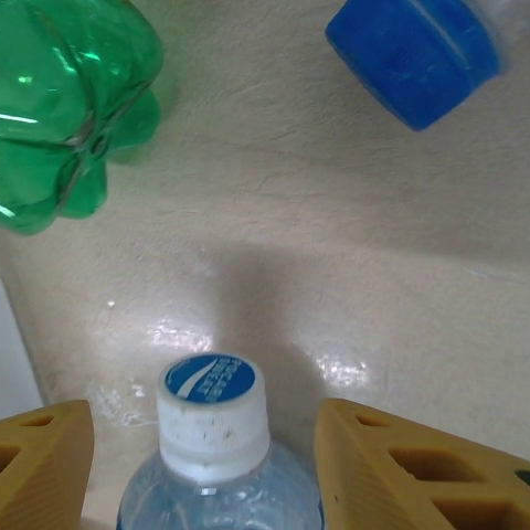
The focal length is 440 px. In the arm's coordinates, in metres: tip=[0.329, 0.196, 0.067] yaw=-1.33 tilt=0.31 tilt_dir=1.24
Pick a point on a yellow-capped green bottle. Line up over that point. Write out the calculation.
Yellow-capped green bottle: pixel (9, 96)
Where the gripper would land: (230, 361)
Error right in the image ~ -0.041 m
Error up in the image ~ 0.067 m
Image right, in the arm's axes = (cos(yaw), sin(yaw)) = (cos(-1.33), sin(-1.33)) = (0.238, -0.971)
Image up, in the arm's axes = (-sin(yaw), cos(yaw)) = (0.971, 0.238)
Move = error right * image right + error up * image up = -0.041 * (0.238, -0.971) + 0.067 * (0.971, 0.238) = (0.055, 0.056) m
Target = tip + move = (0.329, 0.196) + (0.055, 0.056) = (0.384, 0.252) m
Length of the move = sqrt(0.055**2 + 0.056**2) = 0.078 m
Lined up already (within 0.02 m)? 0.078 >= 0.02, so no
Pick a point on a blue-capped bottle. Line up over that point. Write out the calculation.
Blue-capped bottle: pixel (218, 475)
Where the gripper would land: (230, 361)
Error right in the image ~ 0.001 m
Error up in the image ~ -0.024 m
Image right, in the arm's axes = (cos(yaw), sin(yaw)) = (cos(-1.33), sin(-1.33)) = (0.238, -0.971)
Image up, in the arm's axes = (-sin(yaw), cos(yaw)) = (0.971, 0.238)
Move = error right * image right + error up * image up = 0.001 * (0.238, -0.971) + (-0.024) * (0.971, 0.238) = (-0.023, -0.007) m
Target = tip + move = (0.329, 0.196) + (-0.023, -0.007) = (0.306, 0.189) m
Length of the move = sqrt((-0.023)**2 + (-0.007)**2) = 0.024 m
Lined up already (within 0.02 m)? 0.024 >= 0.02, so no
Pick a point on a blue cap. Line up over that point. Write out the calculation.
Blue cap: pixel (421, 54)
Where the gripper would land: (230, 361)
Error right in the image ~ 0.036 m
Error up in the image ~ 0.072 m
Image right, in the arm's axes = (cos(yaw), sin(yaw)) = (cos(-1.33), sin(-1.33)) = (0.238, -0.971)
Image up, in the arm's axes = (-sin(yaw), cos(yaw)) = (0.971, 0.238)
Move = error right * image right + error up * image up = 0.036 * (0.238, -0.971) + 0.072 * (0.971, 0.238) = (0.078, -0.018) m
Target = tip + move = (0.329, 0.196) + (0.078, -0.018) = (0.407, 0.178) m
Length of the move = sqrt(0.078**2 + (-0.018)**2) = 0.080 m
Lined up already (within 0.02 m)? 0.080 >= 0.02, so no
